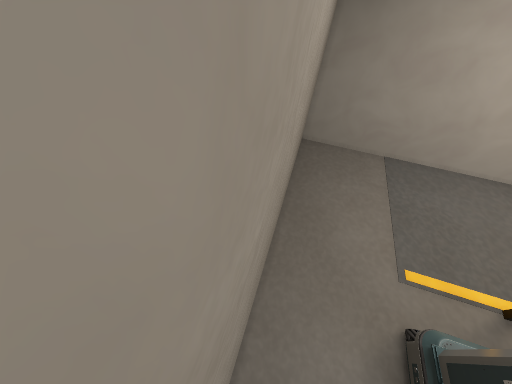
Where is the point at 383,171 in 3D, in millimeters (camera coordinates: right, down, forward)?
(1433, -230, 2263)

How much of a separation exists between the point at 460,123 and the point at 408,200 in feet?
2.83

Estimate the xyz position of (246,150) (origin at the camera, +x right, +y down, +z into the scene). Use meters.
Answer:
(-0.008, -0.034, 0.165)

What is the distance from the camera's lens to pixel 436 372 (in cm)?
100.4

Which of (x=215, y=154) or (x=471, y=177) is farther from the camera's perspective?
(x=471, y=177)

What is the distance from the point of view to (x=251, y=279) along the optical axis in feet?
2.05

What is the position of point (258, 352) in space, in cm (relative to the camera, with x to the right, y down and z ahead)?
(1.5, 98.1, 123.1)

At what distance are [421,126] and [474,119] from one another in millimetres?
388

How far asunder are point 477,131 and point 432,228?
106.1 cm

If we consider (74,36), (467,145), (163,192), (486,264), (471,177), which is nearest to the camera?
(74,36)

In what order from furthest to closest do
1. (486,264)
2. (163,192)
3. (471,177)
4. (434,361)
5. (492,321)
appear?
(471,177) > (486,264) > (492,321) > (434,361) > (163,192)

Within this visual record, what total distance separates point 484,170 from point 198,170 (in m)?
3.27

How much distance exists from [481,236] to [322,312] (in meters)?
1.66

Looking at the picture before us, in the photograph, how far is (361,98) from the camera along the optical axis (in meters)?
2.03

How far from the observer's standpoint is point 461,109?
1844 mm

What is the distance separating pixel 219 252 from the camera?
169mm

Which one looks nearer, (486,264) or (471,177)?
(486,264)

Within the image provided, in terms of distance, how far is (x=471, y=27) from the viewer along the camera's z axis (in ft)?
4.80

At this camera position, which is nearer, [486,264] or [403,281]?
[403,281]

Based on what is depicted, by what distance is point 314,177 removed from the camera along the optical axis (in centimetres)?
216.4

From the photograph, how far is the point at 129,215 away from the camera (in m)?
0.06

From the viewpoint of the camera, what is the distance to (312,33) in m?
0.42

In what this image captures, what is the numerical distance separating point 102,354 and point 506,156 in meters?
3.24
